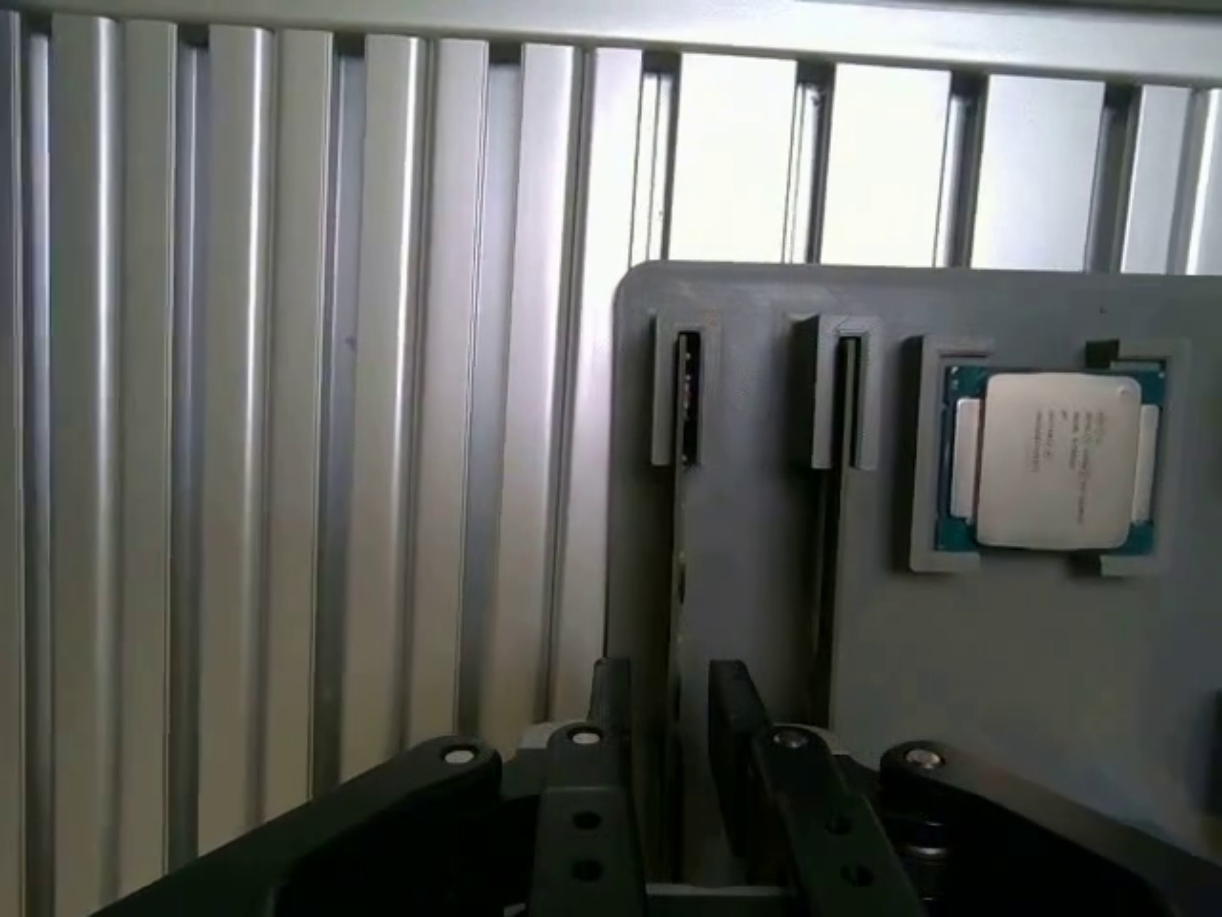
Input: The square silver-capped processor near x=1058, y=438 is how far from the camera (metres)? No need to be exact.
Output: 0.18 metres.
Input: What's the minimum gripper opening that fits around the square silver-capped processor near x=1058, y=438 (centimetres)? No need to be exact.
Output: 4 centimetres.
